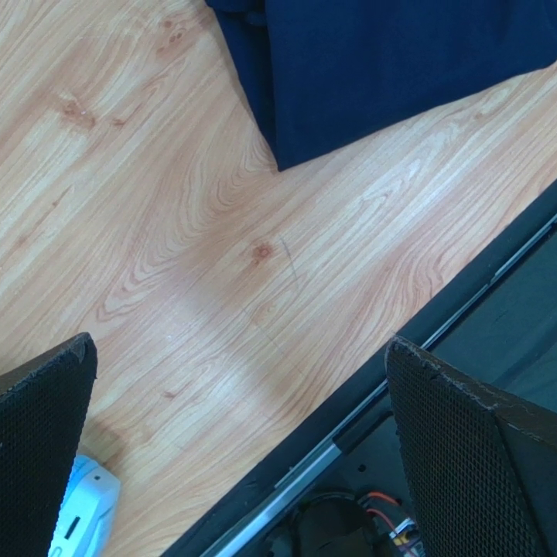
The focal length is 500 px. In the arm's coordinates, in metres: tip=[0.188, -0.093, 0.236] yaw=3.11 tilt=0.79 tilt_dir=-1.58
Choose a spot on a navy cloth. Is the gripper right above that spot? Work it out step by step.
Navy cloth: at (349, 64)
Spot straight below the gripper: (248, 281)
Error right in the image ≈ 0.070 m
Error up in the image ≈ 0.157 m
Image right, in the arm's axes = (cos(yaw), sin(yaw)) = (cos(3.11), sin(3.11)) = (-1.000, 0.032)
Image up, in the arm's axes = (-sin(yaw), cos(yaw)) = (-0.032, -1.000)
Move = error right × image right + error up × image up = 0.070 × (-1.000, 0.032) + 0.157 × (-0.032, -1.000) = (-0.075, -0.155) m
Target = tip + move = (0.188, -0.093) + (-0.075, -0.155) = (0.113, -0.248) m
Length of the move = √((-0.075)² + (-0.155)²) = 0.172 m
Lined up (within 0.02 m)? 0.172 ≥ 0.02, so no
